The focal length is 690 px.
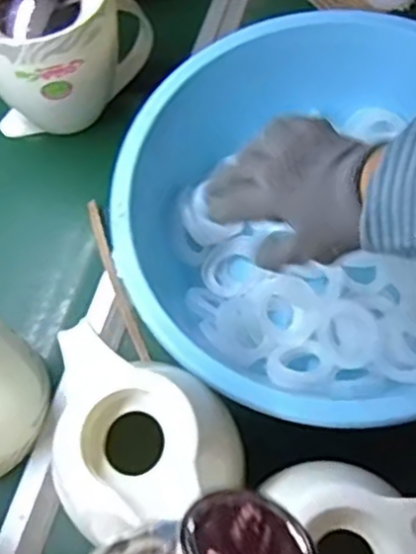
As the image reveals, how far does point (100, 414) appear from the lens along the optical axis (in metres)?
0.47

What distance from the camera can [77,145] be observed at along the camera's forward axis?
2.706ft

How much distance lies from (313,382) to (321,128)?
9.05 inches

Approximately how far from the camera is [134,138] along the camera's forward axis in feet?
2.00

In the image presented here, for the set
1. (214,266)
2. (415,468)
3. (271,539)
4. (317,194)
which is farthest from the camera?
(214,266)

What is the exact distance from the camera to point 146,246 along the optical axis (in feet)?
1.96

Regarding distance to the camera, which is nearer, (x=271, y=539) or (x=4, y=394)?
(x=271, y=539)

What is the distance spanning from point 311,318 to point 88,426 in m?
0.24

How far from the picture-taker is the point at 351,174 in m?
0.42

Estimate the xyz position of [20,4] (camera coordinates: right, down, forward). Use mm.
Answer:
(-182, -264, 652)

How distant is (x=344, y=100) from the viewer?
69.4cm

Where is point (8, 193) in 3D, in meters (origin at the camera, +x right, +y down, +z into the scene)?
(-0.237, -0.100, 0.817)

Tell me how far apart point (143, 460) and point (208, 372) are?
8.3 centimetres

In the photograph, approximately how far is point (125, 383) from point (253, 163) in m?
0.18

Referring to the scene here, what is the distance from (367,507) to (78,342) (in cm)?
22.1

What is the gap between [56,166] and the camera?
827mm

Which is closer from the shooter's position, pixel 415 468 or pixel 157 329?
pixel 157 329

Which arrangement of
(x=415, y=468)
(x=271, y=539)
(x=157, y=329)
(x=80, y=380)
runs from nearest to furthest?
(x=271, y=539) < (x=80, y=380) < (x=157, y=329) < (x=415, y=468)

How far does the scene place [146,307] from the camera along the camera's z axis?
0.55 metres

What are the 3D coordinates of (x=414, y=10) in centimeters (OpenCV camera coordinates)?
(25.1, -32.4, 81.6)

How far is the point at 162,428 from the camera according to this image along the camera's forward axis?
480 mm

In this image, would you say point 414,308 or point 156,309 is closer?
point 156,309

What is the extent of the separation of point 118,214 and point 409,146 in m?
0.27
